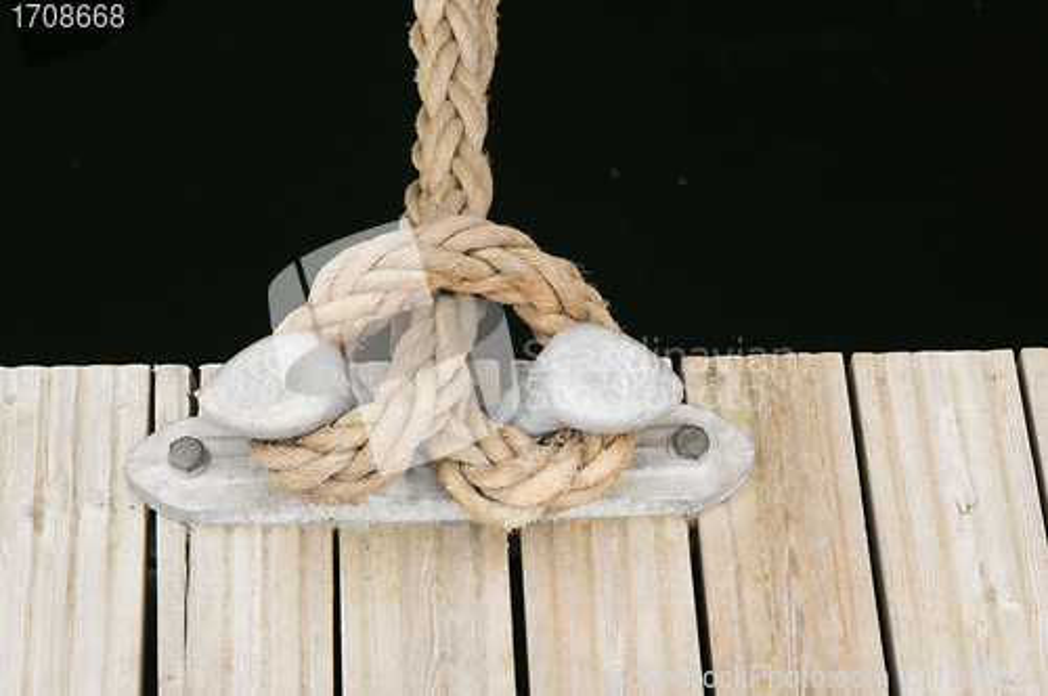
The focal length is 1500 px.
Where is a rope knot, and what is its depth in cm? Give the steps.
Position in the image: (441, 376)
Edges: (386, 237), (512, 527)
Apparent size = √((512 - 386)² + (527 - 237)²) = 316 px
Real size ≈ 20.0 cm
Distance = focal length · real size / apparent size = 1500 · 20.0 / 316 = 94.9 cm
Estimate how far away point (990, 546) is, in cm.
103.5
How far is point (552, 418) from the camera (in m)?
0.942
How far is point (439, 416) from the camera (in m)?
0.933
